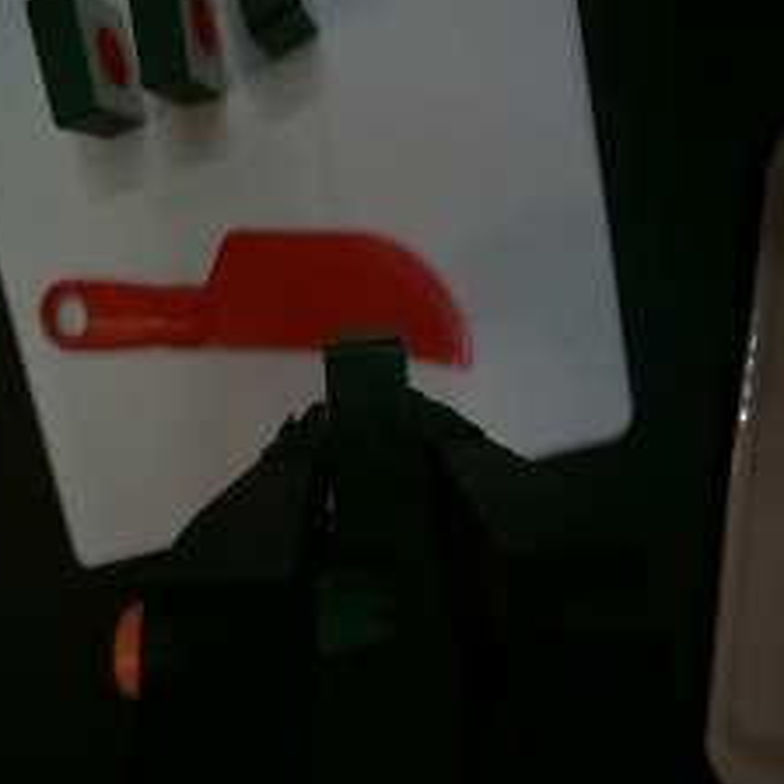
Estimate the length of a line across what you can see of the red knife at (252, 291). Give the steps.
Physical size ≈ 18.2 cm
Edges: (54, 284), (453, 300)
Size in pixels = √((453 - 54)² + (300 - 284)²) = 399 px
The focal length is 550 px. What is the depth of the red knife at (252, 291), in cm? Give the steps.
Distance from the camera = focal length × physical size / size in pixels = 550 × 18.2 / 399 = 25.1 cm
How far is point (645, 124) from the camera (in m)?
0.21
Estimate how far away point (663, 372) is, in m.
0.22
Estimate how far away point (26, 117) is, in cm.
24.4
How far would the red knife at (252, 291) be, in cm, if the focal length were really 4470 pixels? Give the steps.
Distance from the camera = focal length × physical size / size in pixels = 4470 × 18.2 / 399 = 203.9 cm
